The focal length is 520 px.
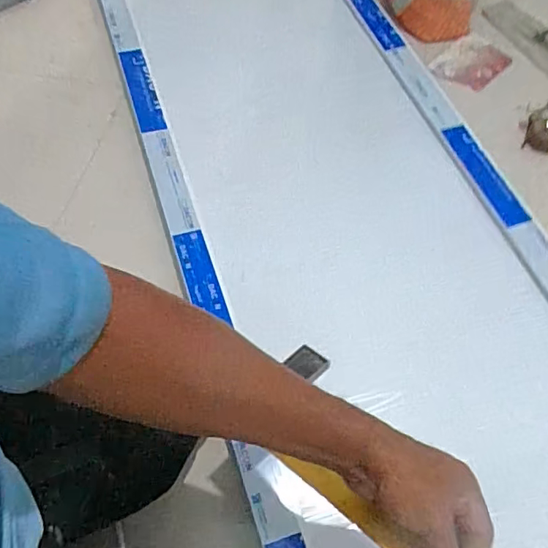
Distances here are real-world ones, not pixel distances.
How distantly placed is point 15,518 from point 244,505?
346mm

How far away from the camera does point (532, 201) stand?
0.960 m

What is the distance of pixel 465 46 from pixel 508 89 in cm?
15.7

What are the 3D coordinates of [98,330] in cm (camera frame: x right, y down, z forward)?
(-10.9, 3.6, 31.7)

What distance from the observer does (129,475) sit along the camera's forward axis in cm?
55.1

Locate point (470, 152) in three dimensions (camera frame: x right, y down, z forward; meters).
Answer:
(0.357, -0.217, 0.962)

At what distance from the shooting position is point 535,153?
99.8 centimetres

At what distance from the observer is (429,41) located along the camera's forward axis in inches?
46.75

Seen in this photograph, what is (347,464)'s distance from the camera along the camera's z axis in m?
0.396

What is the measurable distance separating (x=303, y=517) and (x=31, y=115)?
3.422ft

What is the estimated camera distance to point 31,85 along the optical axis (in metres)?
1.149

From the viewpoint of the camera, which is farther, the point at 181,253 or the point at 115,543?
the point at 181,253

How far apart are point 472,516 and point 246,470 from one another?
1.070 ft

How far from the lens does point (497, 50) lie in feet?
3.705

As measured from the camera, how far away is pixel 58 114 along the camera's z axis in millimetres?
1160

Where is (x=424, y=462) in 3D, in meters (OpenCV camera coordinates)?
(0.116, 0.147, 0.394)

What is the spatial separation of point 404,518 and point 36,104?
1.130 meters

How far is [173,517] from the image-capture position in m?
0.676

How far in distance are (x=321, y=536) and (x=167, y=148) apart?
0.700 metres
